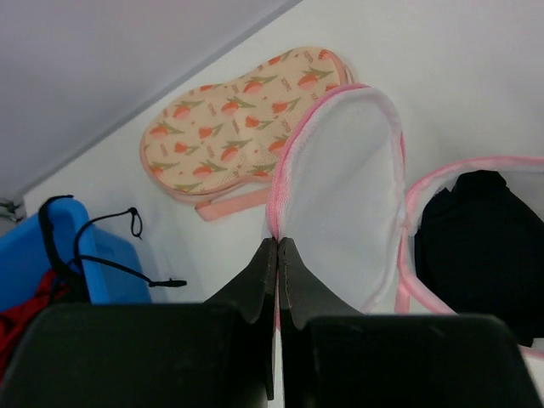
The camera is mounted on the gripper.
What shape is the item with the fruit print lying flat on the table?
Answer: It is a long, rounded shape that narrows slightly in the middle, a bit like a peanut.
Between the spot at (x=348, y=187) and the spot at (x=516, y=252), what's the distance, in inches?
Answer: Just about 9.1 inches.
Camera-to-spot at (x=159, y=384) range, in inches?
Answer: Approximately 1.2 inches.
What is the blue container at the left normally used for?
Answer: Holding or storing things
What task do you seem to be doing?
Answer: You seem to be handling a pink-trimmed white mesh item, perhaps a laundry bag, that has a black cloth in one part of it.
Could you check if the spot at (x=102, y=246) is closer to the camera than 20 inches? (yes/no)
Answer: yes
